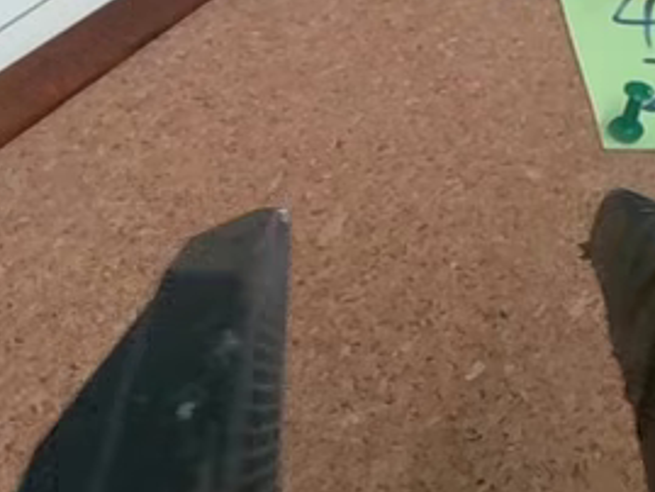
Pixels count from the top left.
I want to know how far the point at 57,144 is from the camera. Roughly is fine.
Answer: 20cm, roughly.
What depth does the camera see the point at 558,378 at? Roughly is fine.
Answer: Its depth is about 17cm.
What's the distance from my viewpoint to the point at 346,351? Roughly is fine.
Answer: The point at 346,351 sits about 17cm away.
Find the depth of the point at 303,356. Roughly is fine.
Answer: Roughly 17cm.
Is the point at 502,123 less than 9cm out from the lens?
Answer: no
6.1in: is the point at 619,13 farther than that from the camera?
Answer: yes
